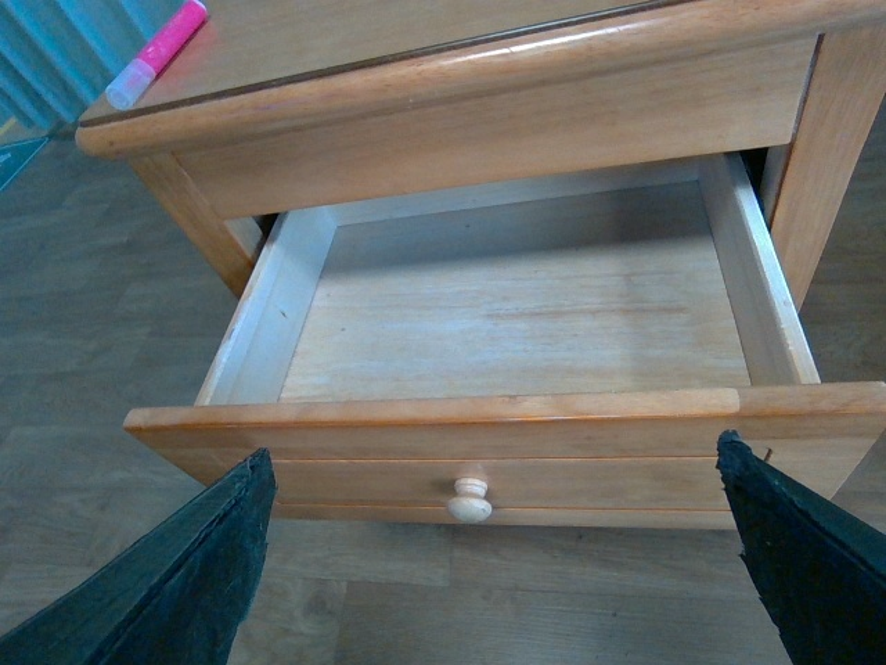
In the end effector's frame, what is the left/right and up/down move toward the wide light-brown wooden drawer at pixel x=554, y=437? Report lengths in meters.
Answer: 0.044 m right / 0.100 m down
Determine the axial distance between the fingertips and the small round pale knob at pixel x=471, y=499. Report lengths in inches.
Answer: 5.4 in
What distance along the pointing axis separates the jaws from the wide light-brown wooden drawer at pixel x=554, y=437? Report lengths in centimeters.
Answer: 12.7 cm
